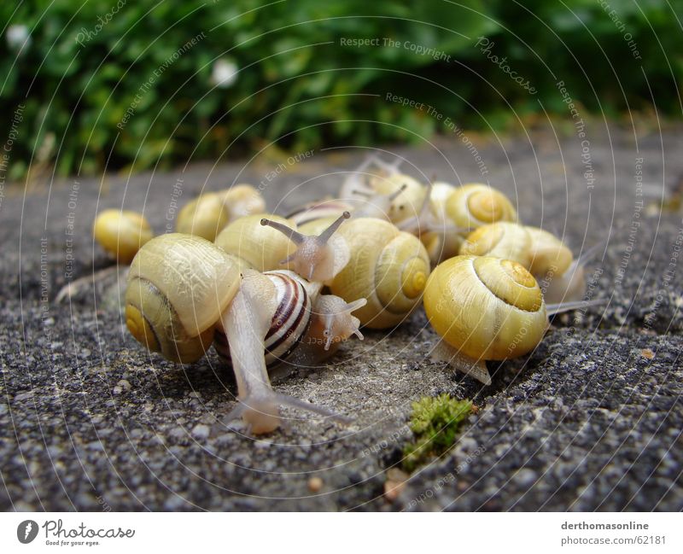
length (the snail at 236,310) ... 4 cm
